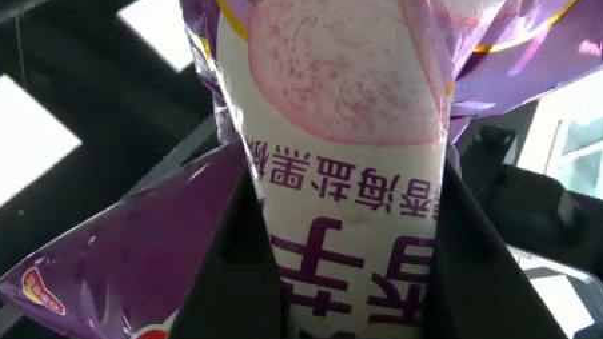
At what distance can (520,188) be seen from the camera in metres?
0.273

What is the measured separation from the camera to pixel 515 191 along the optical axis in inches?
10.72

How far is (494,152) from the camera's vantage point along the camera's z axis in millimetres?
289

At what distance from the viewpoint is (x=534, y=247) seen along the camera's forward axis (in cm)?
26.2

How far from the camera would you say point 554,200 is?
10.40 inches

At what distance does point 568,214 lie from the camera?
0.881ft

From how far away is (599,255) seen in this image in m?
0.255

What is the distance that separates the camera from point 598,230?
265mm

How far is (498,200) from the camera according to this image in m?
0.270
